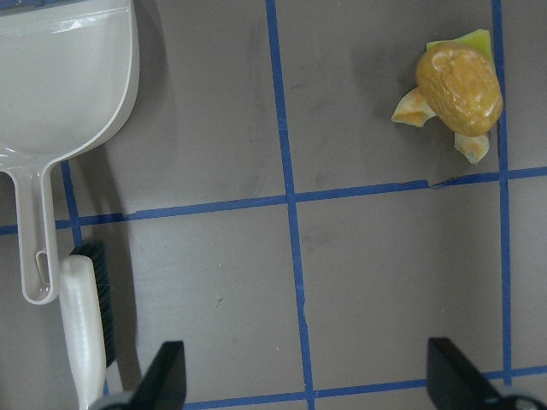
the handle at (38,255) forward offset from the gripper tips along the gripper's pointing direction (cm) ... 20
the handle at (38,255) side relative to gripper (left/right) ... left
